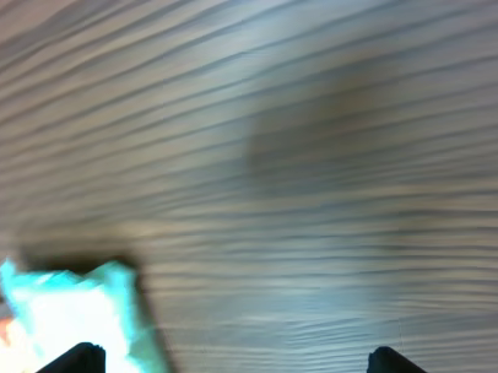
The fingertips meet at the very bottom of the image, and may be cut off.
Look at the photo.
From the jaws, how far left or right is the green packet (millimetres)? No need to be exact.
85 left
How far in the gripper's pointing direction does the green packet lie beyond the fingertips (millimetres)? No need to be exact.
94
